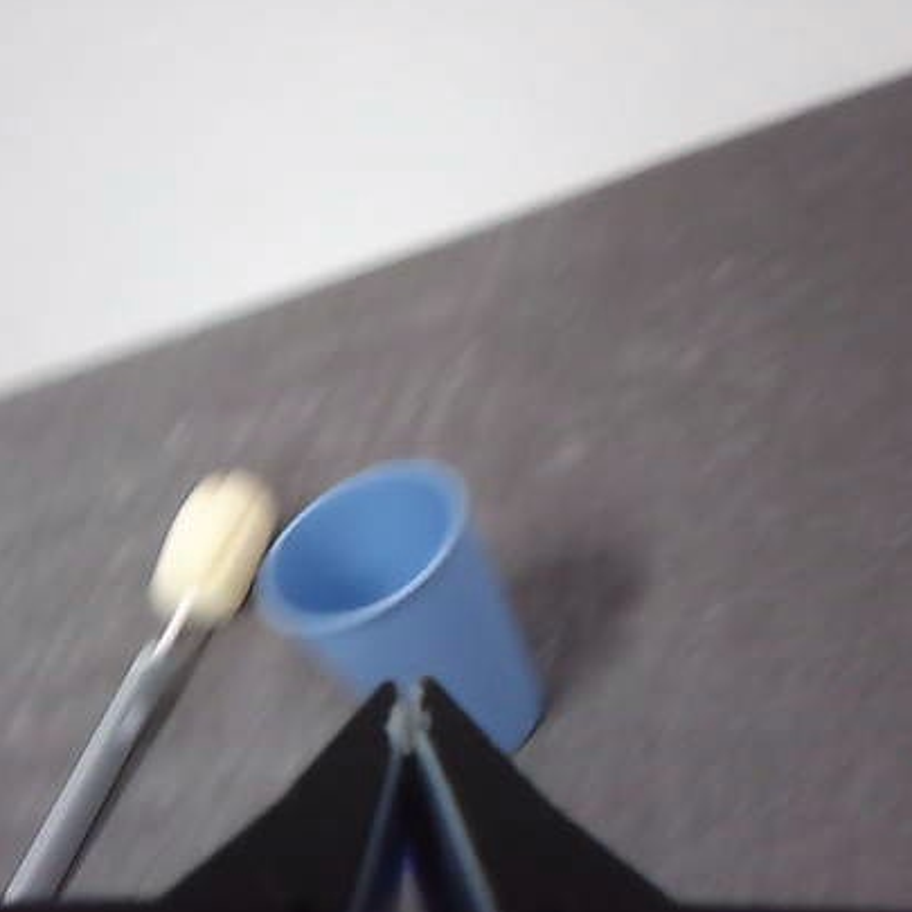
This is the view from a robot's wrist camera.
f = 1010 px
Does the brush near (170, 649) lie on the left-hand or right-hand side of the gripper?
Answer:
left
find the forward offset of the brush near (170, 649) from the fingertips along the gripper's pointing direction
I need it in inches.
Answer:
14.0 in
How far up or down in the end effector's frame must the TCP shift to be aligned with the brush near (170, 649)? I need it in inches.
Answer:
7.4 in down
